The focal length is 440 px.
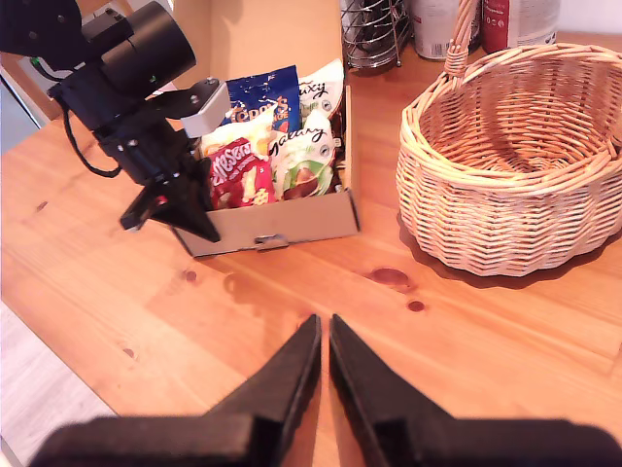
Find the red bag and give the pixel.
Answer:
(240, 174)

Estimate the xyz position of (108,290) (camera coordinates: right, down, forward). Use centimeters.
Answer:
(-24.4, 6.4, 51.6)

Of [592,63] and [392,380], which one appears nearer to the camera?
[392,380]

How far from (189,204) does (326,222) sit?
0.443ft

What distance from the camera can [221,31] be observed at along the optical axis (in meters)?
0.629

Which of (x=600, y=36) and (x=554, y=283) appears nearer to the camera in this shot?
(x=554, y=283)

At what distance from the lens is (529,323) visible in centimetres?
36.0

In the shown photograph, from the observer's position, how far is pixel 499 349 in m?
0.352

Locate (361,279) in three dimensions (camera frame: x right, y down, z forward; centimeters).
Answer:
(4.3, 4.3, 43.3)

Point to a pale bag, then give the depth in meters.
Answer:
(309, 161), 0.482 meters

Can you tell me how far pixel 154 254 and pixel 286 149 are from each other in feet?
0.687

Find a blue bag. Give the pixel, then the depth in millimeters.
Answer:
(264, 95), 525 millimeters

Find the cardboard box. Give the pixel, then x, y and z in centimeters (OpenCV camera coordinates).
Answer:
[283, 220], at (-3.4, -1.6, 44.0)

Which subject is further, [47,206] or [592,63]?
[47,206]

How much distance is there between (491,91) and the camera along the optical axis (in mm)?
442

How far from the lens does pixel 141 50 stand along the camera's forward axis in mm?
350

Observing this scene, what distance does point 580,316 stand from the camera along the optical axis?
35.3cm

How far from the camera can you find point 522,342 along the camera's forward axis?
351 mm

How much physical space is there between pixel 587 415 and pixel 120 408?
0.382 m

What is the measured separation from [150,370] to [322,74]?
1.261 ft

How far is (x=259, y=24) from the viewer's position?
0.614 metres

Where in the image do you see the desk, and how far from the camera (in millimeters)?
[466, 332], 369 millimeters
